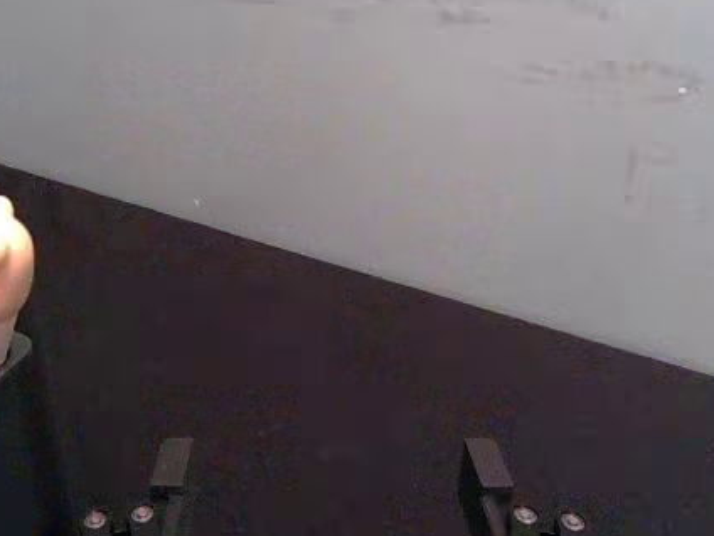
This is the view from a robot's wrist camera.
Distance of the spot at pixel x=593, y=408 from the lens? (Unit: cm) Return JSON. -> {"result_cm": 35.5}
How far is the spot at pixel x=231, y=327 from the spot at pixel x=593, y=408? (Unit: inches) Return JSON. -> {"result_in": 7.7}
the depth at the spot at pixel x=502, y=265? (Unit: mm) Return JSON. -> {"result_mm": 417}
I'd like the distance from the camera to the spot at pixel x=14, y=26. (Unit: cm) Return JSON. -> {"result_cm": 42.2}
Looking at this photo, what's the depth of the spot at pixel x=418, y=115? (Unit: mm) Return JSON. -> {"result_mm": 385}
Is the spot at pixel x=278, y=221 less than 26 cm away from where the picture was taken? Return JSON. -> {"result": false}
